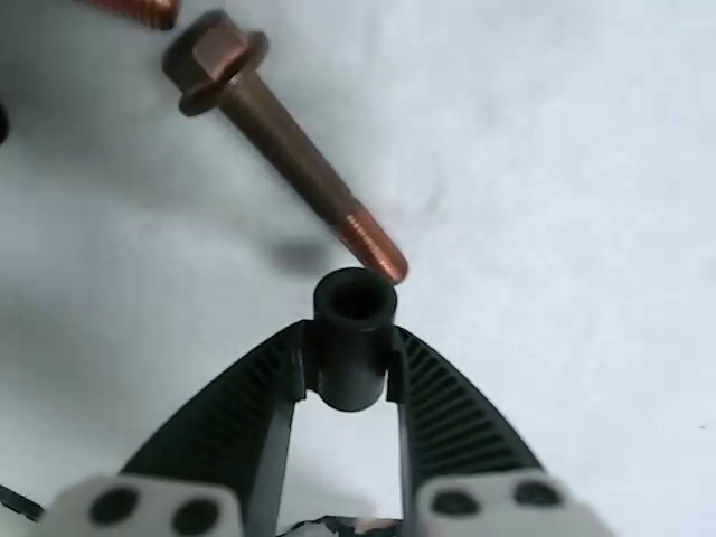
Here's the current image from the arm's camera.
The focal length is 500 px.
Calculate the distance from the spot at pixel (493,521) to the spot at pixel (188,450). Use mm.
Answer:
51
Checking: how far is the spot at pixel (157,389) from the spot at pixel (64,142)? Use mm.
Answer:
95
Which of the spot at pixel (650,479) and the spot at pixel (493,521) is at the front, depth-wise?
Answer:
spot at pixel (493,521)
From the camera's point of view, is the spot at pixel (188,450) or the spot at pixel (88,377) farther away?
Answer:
spot at pixel (88,377)
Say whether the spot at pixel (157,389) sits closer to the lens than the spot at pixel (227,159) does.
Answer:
No.
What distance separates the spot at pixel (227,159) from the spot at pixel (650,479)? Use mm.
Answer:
213
